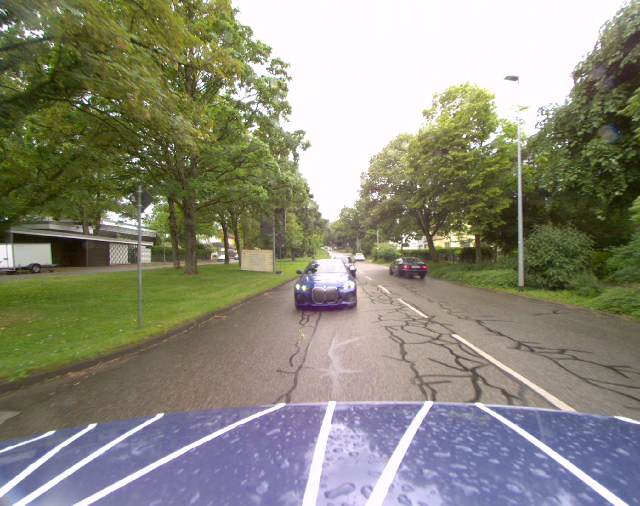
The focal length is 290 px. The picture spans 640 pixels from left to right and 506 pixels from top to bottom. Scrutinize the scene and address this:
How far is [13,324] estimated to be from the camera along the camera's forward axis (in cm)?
676

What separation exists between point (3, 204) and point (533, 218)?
22.3 metres

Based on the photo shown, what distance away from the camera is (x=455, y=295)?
10999 mm

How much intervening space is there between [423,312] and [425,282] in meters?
8.83

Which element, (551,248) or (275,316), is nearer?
(275,316)

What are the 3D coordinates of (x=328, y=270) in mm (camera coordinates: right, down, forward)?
(385, 718, 11356)

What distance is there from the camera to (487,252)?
21.9 m

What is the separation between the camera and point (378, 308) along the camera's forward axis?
881 centimetres

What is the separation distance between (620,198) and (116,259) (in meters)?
44.9

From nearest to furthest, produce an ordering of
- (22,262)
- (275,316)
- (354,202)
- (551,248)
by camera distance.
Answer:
1. (275,316)
2. (551,248)
3. (22,262)
4. (354,202)

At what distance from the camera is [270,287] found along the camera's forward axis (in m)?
14.8

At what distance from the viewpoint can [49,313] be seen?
7910 millimetres

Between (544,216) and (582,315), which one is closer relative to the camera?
(582,315)

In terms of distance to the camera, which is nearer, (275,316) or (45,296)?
(275,316)

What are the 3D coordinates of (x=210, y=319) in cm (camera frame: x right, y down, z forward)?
(-293, 178, 784)

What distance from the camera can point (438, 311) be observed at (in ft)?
26.0

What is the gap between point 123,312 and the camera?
8.49 meters

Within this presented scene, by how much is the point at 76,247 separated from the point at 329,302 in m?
35.2

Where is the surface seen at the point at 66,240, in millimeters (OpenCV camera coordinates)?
(-26303, -1278, 31267)

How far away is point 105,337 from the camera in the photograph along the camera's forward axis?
20.0 ft

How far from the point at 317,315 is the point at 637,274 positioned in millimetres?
8937

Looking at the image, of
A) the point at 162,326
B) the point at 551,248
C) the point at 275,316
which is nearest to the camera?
the point at 162,326

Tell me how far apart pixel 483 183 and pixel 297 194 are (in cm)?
968
